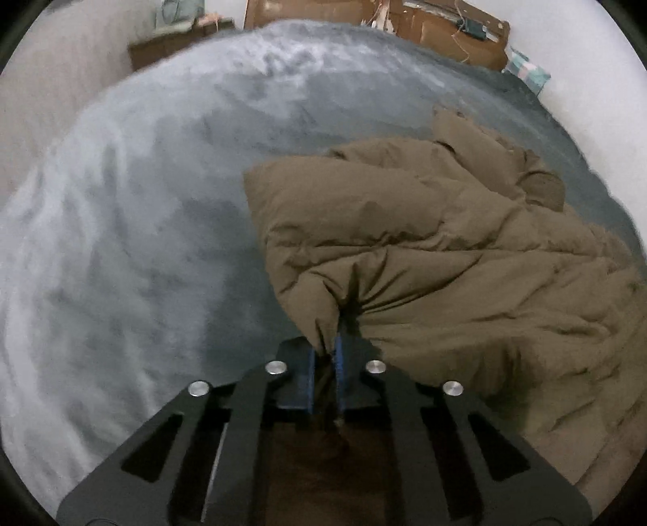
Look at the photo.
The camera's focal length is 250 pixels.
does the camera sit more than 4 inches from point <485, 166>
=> yes
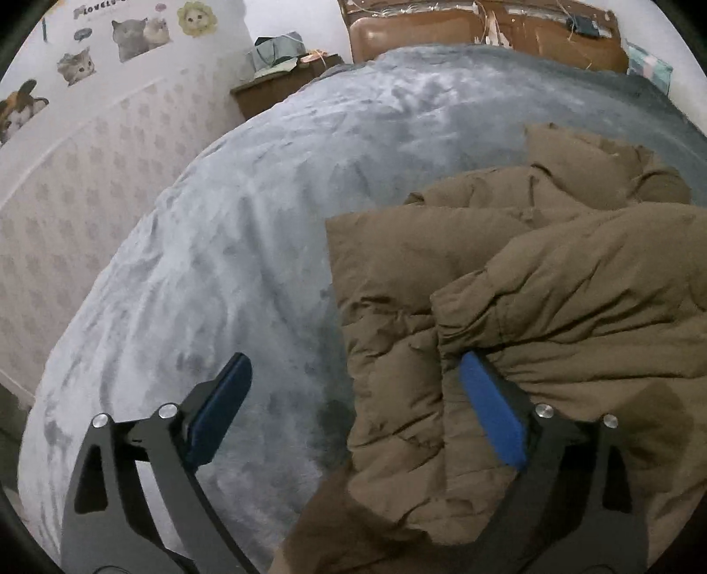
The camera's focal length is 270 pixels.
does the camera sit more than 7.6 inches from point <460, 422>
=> no
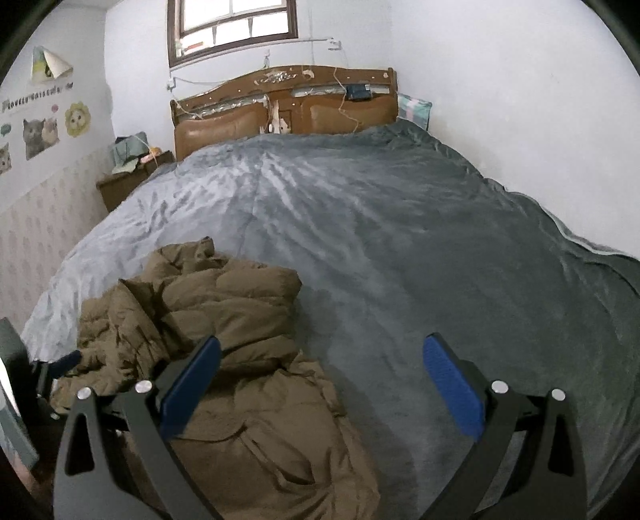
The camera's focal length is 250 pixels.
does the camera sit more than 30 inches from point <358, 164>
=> yes
